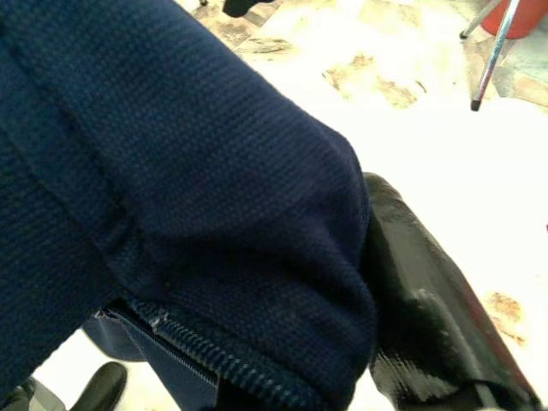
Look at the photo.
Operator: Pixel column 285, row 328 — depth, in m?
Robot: 0.054m
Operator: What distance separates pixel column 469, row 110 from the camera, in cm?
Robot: 105.7cm
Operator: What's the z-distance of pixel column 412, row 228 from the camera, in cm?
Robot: 6.6cm
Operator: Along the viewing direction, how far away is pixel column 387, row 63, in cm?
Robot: 117.9cm
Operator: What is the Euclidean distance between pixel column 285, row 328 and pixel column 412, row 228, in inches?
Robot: 1.2in
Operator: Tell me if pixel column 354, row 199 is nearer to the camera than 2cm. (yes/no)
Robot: No
